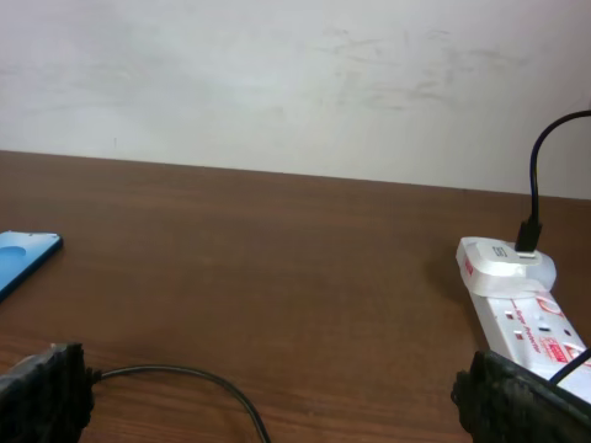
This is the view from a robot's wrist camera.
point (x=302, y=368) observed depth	0.30 meters.
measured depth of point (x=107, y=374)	0.29 meters.
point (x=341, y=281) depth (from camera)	0.40 meters.
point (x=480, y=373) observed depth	0.09 meters.
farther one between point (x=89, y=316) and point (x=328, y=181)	Point (x=328, y=181).
